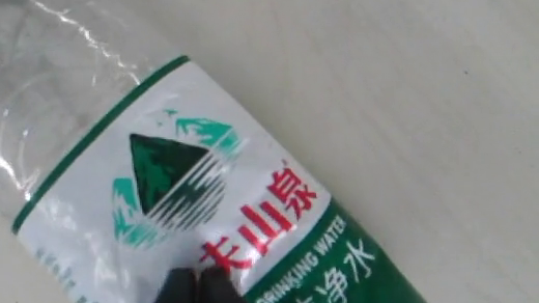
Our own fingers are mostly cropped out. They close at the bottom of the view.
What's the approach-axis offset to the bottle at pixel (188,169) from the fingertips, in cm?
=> 1.7cm
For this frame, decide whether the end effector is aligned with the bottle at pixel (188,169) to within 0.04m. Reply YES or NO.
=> YES
